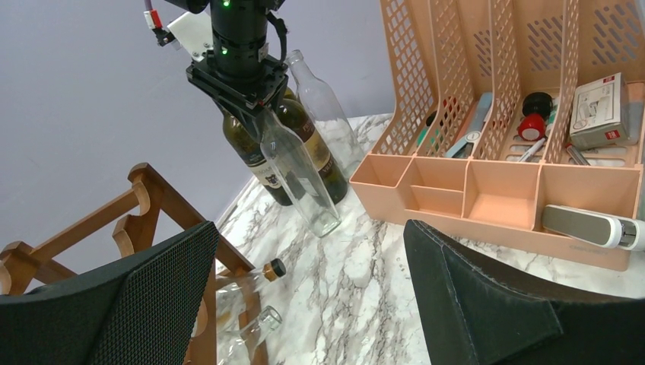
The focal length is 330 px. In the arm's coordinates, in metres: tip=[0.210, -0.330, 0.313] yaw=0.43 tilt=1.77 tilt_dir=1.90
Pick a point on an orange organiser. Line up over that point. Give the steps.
Orange organiser: pixel (471, 198)
Going straight down, the gripper lands: below the picture
Error right in the picture ≈ 0.110 m
Error up in the picture ≈ 0.229 m
Picture right, in the arm's axes = (cos(yaw), sin(yaw)) = (cos(0.43), sin(0.43)) = (0.909, 0.417)
Picture up, in the arm's axes = (-sin(yaw), cos(yaw)) = (-0.417, 0.909)
Move = error right * picture right + error up * picture up = 0.110 * (0.909, 0.417) + 0.229 * (-0.417, 0.909) = (0.004, 0.254) m
Goal = tip + move = (0.210, -0.330) + (0.004, 0.254) = (0.214, -0.076) m
Length of the move = sqrt(0.004^2 + 0.254^2) = 0.254 m
Lined up already (within 0.02 m)? 0.254 >= 0.02, so no
